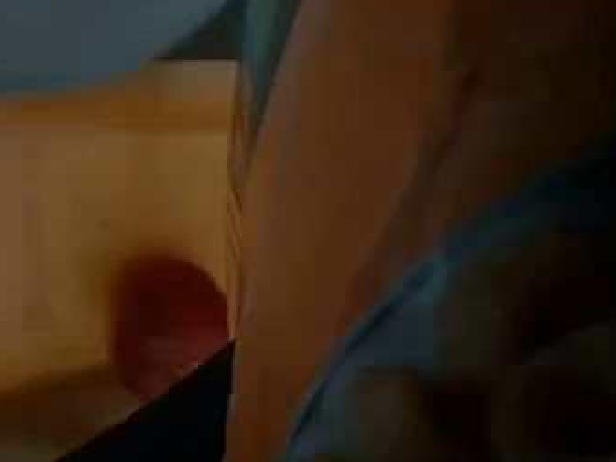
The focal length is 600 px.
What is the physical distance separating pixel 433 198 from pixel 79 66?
0.850 feet

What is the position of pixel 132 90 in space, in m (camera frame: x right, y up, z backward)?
(-0.088, 0.070, -0.303)

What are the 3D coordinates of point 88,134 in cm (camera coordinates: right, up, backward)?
(-10.9, 4.8, -30.0)

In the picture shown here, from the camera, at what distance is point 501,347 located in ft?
0.18

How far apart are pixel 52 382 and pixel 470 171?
13.78 inches

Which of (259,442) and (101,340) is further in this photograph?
(101,340)

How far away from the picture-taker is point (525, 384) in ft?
0.18

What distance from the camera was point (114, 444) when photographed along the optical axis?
0.212 ft

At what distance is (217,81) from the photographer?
32.7cm

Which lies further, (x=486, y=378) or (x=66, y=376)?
(x=66, y=376)

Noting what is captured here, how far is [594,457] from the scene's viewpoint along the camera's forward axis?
0.177ft

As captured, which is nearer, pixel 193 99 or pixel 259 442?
pixel 259 442

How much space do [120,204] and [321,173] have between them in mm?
289

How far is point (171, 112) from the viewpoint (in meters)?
0.32

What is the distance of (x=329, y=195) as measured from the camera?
0.188 ft

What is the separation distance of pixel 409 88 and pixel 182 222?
0.31 metres

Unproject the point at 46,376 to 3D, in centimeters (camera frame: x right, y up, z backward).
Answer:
(-15.3, -8.5, -34.5)

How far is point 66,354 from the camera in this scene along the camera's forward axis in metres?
0.35

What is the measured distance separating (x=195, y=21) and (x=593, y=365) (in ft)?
0.90

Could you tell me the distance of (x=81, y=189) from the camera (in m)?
0.31

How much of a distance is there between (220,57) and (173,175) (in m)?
0.07
